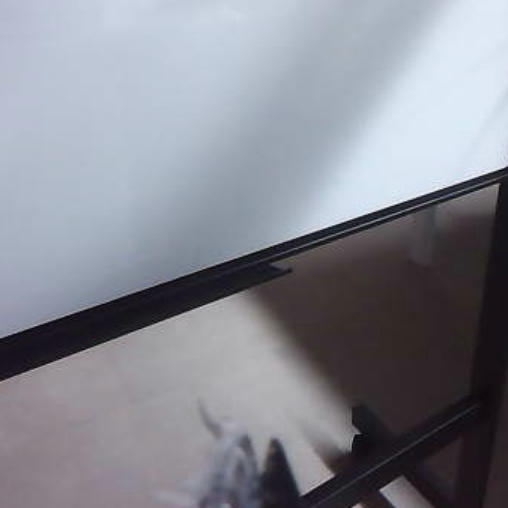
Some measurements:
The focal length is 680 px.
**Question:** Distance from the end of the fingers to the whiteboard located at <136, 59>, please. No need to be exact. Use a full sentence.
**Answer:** Distance from the claw tips to the whiteboard located at <136, 59> is estimated at 16 in.

